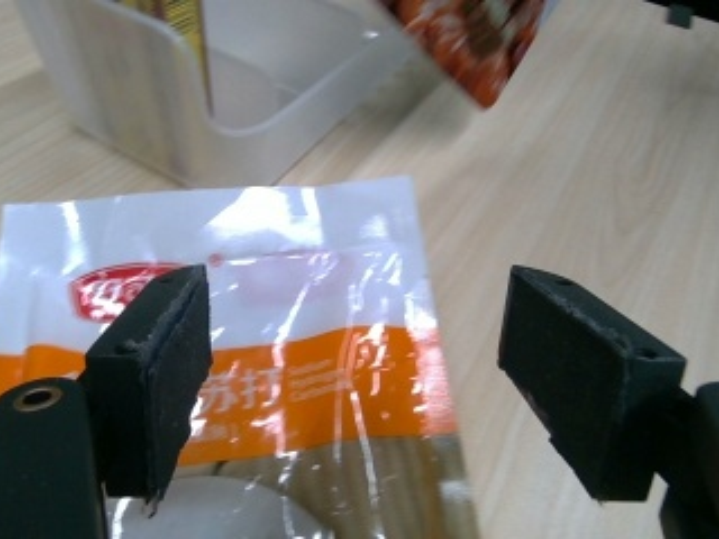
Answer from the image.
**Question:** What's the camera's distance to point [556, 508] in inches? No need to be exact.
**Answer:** 7

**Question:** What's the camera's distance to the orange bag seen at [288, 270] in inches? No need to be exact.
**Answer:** 7

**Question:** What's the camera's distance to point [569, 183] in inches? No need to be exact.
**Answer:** 12

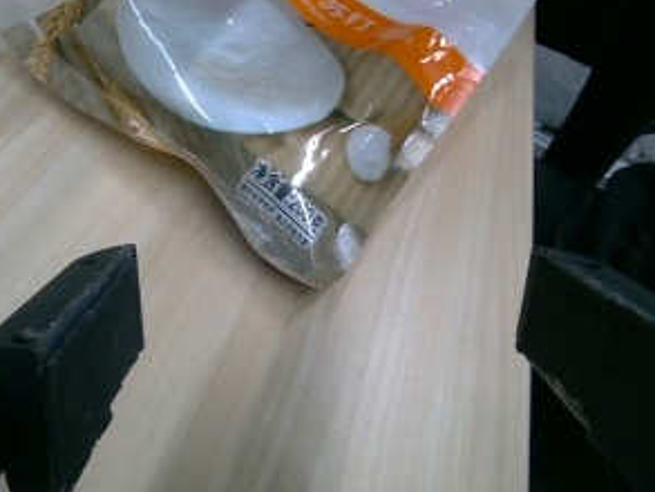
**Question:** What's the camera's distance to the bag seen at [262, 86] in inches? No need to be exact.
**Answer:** 7

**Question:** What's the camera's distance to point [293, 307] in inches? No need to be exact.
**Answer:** 7

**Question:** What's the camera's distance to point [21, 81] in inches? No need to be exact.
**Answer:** 7

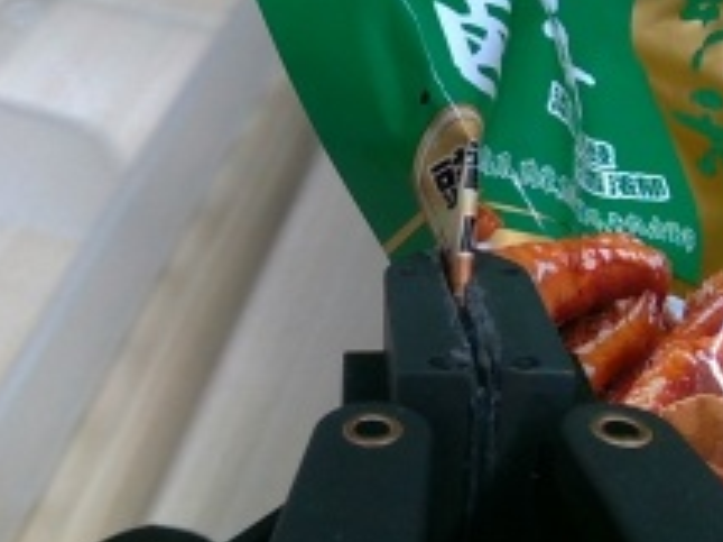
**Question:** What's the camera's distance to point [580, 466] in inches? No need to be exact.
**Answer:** 3

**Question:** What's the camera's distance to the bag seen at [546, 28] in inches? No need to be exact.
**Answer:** 5

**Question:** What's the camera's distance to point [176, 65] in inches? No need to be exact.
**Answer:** 11

